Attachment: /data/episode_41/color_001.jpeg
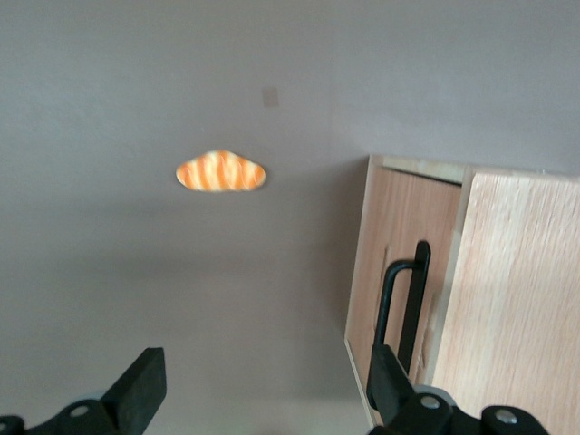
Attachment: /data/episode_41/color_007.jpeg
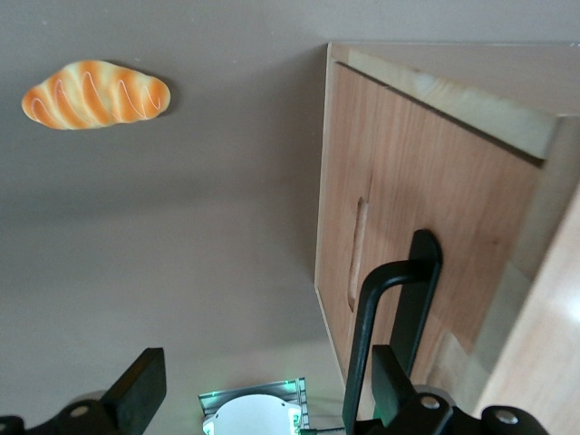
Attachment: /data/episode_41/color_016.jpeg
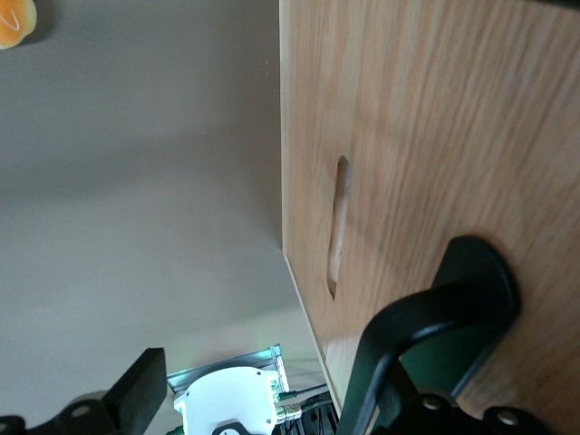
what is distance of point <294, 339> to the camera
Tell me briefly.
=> 24.2 inches or so.
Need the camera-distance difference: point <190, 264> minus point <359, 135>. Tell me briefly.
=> By about 9.8 inches.
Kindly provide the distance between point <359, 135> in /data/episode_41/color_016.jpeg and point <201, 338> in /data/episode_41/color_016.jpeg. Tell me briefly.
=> 17.9 inches or so.
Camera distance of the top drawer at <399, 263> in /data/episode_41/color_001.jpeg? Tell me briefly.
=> 13.2 inches.
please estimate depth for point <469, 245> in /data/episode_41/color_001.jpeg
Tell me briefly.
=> Looks like 10.5 inches.
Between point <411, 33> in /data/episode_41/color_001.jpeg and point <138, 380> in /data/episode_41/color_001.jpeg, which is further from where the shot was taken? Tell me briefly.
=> point <411, 33> in /data/episode_41/color_001.jpeg
